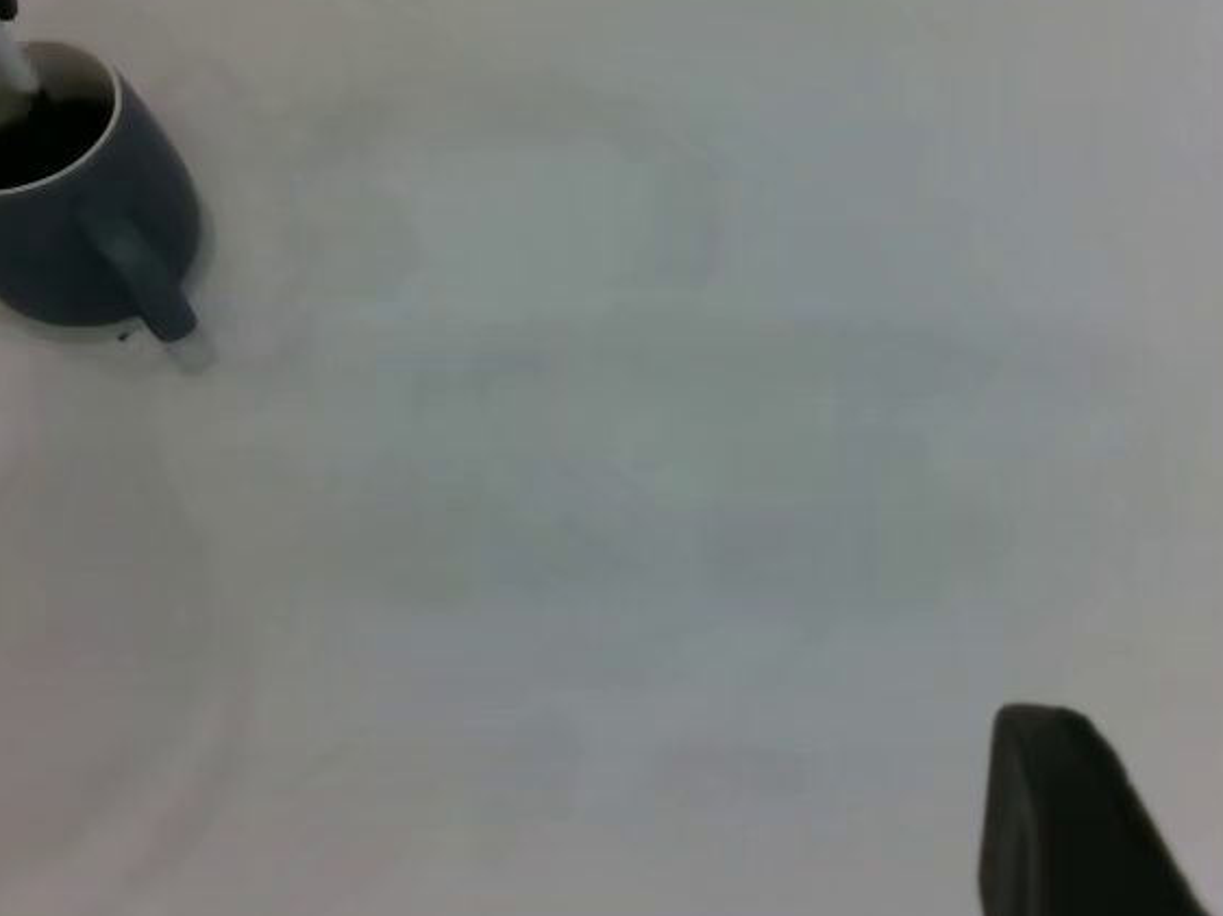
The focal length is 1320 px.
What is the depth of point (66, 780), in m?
0.465
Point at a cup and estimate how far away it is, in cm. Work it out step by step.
Location: (81, 244)
Edge pixels: (80, 48), (80, 325)
Size in pixels = 325 - 48 = 277 px
True size: about 10.9 cm
Distance = focal length * true size / size in pixels = 1320 * 10.9 / 277 = 51.9 cm
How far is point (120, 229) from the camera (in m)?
0.506
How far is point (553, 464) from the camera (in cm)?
52.8
